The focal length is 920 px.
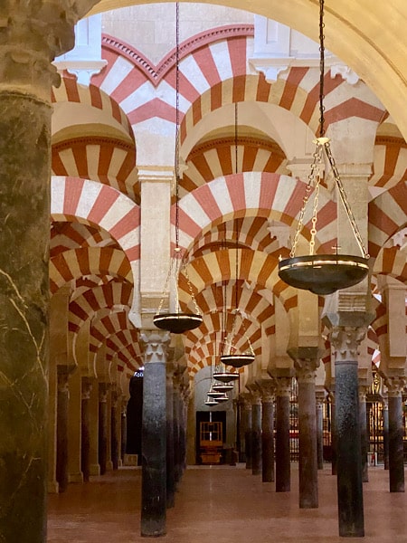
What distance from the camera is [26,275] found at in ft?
10.5

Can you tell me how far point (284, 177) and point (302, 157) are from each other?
1158mm

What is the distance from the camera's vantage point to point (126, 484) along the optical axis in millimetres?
16969

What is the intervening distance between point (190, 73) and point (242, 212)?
1.64 m

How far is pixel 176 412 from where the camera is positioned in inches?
666

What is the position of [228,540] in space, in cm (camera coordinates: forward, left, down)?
(858, -23, 251)

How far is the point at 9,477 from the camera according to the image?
3049mm

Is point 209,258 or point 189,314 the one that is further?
point 209,258

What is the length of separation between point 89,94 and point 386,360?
8.40 m

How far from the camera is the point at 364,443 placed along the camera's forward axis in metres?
17.0

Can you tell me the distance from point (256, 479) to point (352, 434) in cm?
993

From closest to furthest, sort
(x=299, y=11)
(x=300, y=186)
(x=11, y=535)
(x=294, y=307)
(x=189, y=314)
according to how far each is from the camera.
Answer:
(x=11, y=535)
(x=299, y=11)
(x=189, y=314)
(x=300, y=186)
(x=294, y=307)

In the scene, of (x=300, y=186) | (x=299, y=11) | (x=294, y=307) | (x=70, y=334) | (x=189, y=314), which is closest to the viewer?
(x=299, y=11)

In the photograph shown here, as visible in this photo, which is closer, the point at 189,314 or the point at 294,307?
the point at 189,314

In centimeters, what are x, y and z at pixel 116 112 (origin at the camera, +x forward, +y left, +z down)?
(967, 92, -167)

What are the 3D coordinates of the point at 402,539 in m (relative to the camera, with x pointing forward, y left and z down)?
(8.45, -1.83, 2.47)

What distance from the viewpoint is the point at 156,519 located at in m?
9.07

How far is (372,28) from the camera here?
16.6 feet

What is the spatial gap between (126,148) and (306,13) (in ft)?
22.7

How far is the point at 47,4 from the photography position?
11.2ft

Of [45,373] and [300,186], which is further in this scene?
[300,186]

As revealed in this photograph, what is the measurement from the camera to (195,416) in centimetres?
3120

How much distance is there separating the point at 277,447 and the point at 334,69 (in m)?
7.36
